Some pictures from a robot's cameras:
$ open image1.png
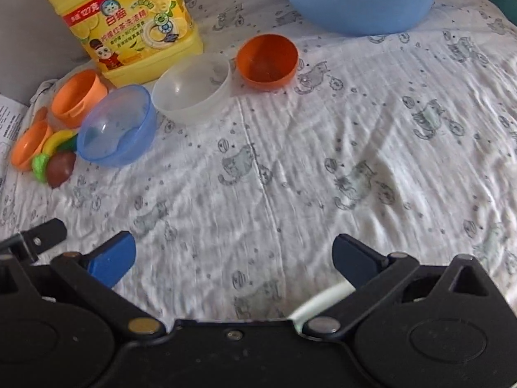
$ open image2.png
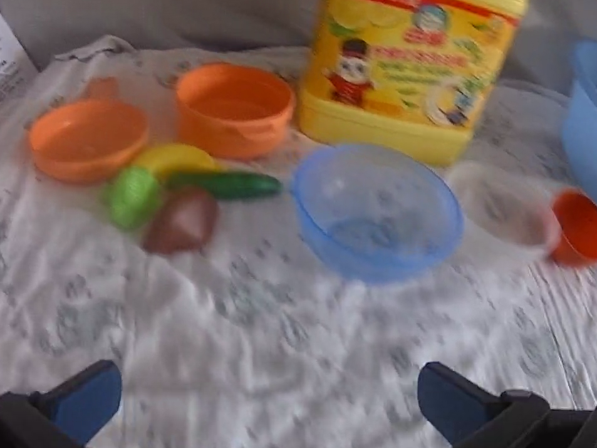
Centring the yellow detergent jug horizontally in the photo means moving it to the left.
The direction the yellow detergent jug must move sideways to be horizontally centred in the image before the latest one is right.
